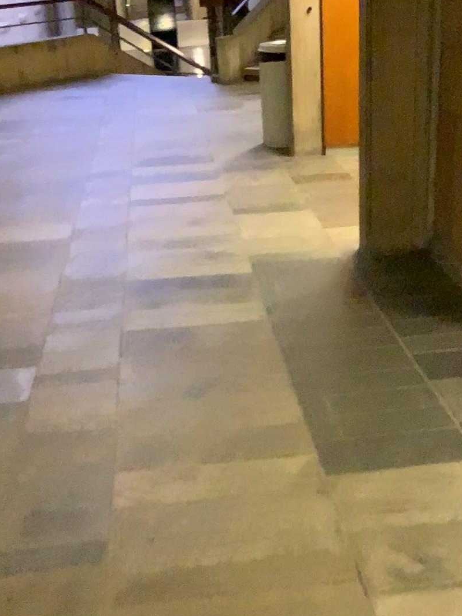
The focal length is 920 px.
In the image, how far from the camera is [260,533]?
2346mm

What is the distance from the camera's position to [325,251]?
14.9 ft

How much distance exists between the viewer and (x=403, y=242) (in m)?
4.43

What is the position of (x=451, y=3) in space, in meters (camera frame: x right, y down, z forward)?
(0.91, -1.25, 3.85)

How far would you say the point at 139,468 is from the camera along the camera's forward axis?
268cm

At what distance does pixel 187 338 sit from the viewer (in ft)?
11.8

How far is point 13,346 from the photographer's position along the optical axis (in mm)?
3609

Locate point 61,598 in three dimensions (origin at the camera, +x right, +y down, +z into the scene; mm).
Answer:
(-397, 678, 2142)

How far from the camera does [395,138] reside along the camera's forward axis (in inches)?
168

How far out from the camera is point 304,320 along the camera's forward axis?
3.71 metres

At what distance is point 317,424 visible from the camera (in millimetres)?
2871

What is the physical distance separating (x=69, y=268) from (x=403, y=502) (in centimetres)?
249

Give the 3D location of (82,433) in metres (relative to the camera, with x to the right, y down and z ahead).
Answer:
(-0.47, 0.39, 2.90)
